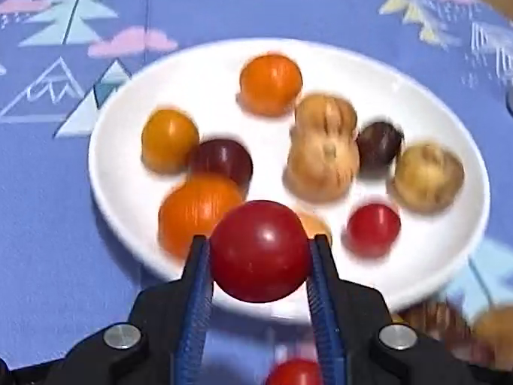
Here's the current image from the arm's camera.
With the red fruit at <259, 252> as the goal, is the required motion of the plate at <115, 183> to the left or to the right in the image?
Right.
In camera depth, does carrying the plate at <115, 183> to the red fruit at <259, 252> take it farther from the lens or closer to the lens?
Closer.
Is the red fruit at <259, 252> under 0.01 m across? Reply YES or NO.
NO.
